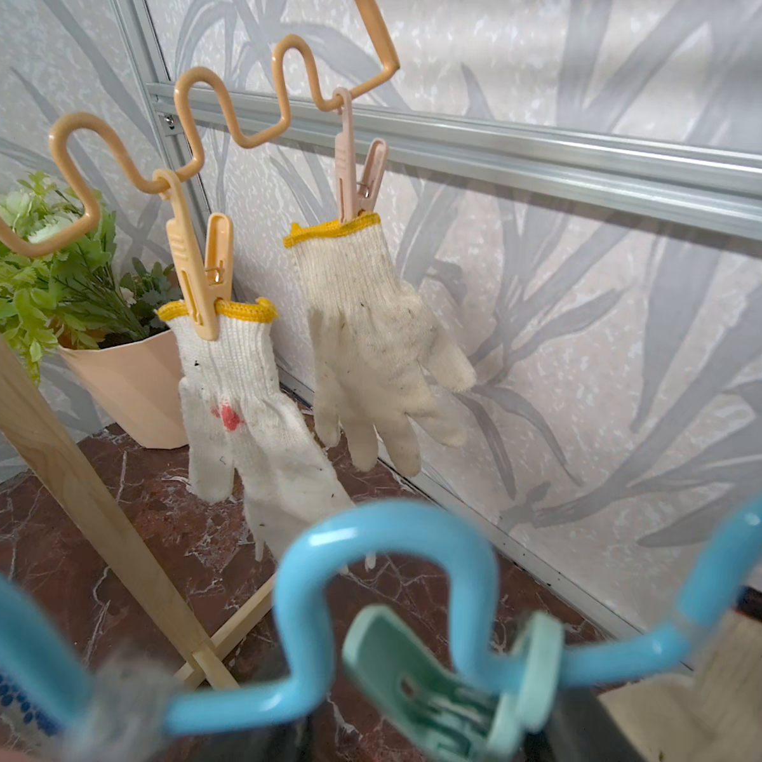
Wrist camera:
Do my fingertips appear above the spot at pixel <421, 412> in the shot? No.
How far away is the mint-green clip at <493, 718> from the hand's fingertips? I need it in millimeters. 29 millimeters.
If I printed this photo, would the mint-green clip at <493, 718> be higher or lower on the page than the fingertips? Lower.
